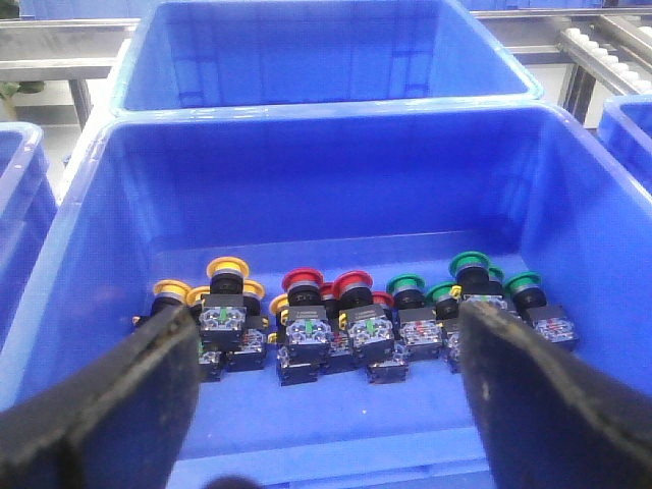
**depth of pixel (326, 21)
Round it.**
72 centimeters

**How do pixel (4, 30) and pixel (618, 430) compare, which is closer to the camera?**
pixel (618, 430)

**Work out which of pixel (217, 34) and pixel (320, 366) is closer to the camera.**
pixel (320, 366)

